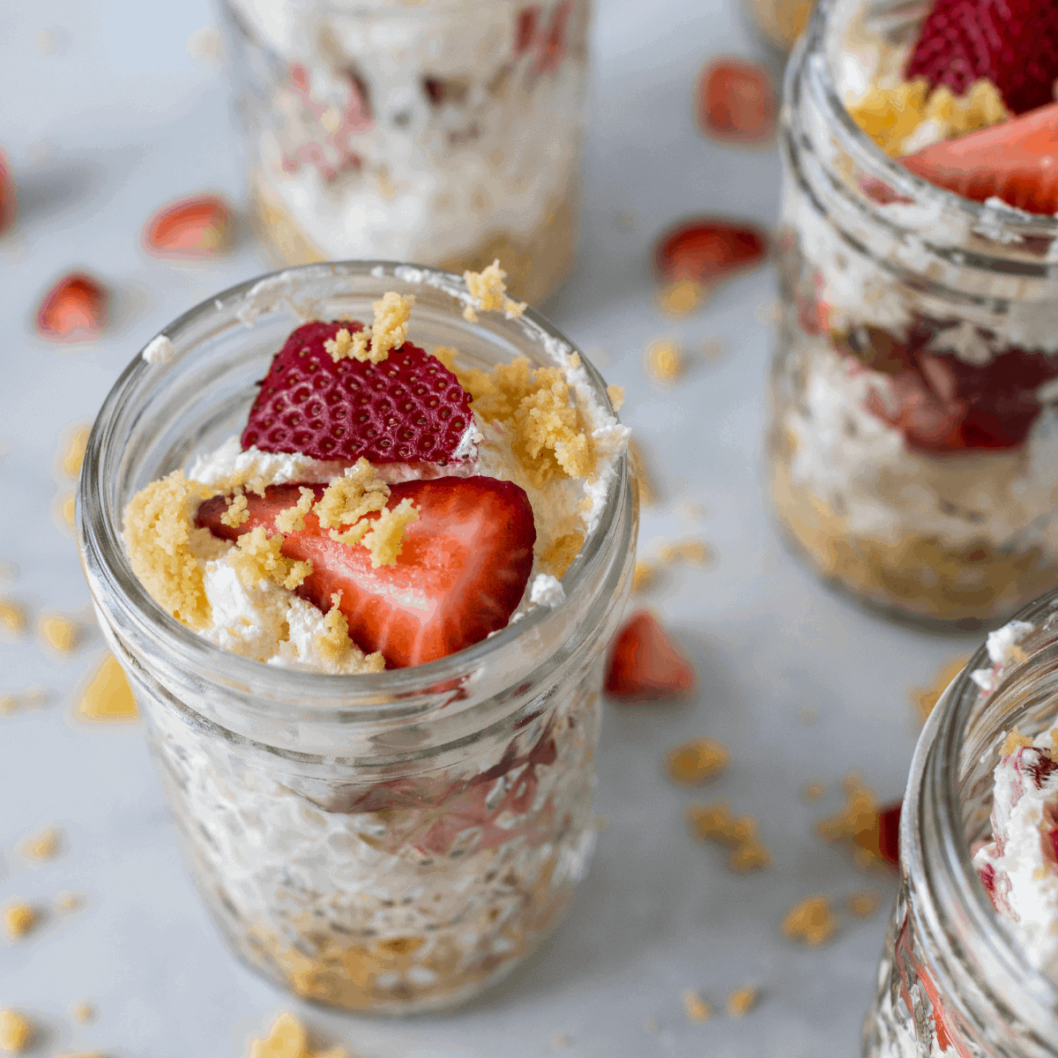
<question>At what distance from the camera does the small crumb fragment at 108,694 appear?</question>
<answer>13 inches</answer>
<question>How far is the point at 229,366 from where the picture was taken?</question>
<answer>11 inches</answer>
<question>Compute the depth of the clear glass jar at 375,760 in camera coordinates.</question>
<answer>9 inches</answer>
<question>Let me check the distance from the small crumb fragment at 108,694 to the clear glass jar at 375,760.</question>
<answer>4 inches</answer>
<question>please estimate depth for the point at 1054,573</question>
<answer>13 inches</answer>
